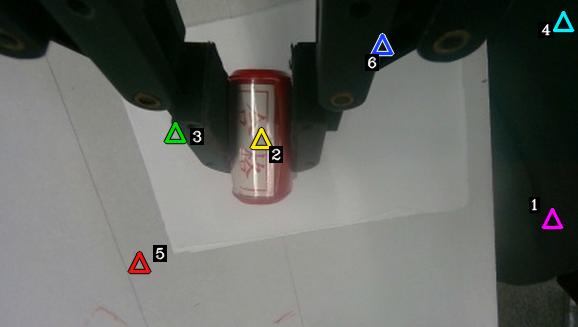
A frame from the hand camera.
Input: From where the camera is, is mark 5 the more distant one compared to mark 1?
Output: no
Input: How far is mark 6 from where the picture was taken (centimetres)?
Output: 5.4 cm
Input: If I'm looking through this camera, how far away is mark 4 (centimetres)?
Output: 17.5 cm
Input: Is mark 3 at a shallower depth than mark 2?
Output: no
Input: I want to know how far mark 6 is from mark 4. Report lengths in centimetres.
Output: 19.9 cm
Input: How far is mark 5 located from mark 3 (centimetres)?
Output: 7.9 cm
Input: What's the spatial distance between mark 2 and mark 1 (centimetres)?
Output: 23.8 cm
